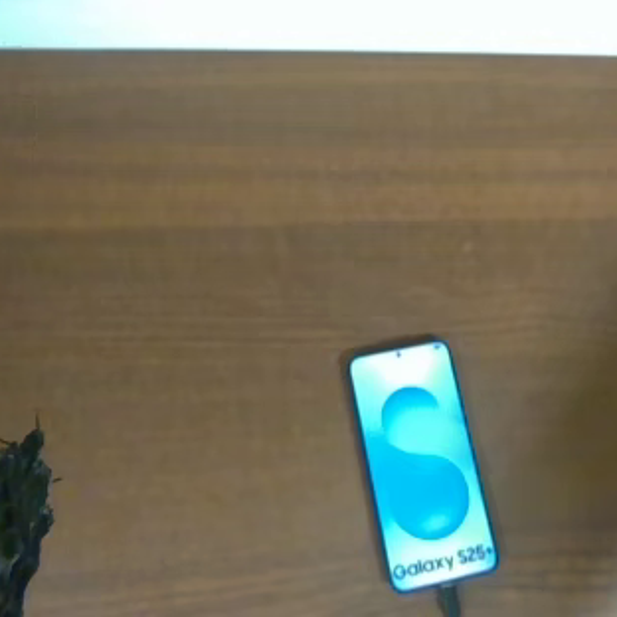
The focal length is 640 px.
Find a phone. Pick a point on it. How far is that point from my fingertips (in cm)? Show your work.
Where the fingertips would meet: pixel (348, 489), depth: about 9.5 cm
Phone: pixel (404, 382), depth: about 45.8 cm
Ahead = object depth - fingertip depth = 45.8 - 9.5 = 36.3 cm
Right of the fingertips: about 3.6 cm
Down from the fingertips: about 5.2 cm
Straight-line distance = sqrt(ahead^2 + right^2 + down^2) = sqrt(36.3^2 + 3.6^2 + 5.2^2) = 36.8 cm
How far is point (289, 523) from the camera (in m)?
0.433
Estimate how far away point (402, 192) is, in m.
0.506
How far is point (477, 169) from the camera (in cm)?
51.8
